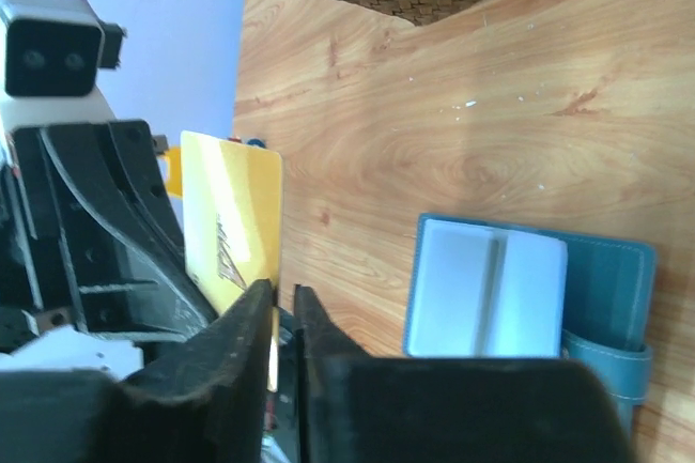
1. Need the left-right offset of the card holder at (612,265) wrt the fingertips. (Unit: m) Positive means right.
+0.141
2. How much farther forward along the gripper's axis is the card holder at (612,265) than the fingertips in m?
0.035
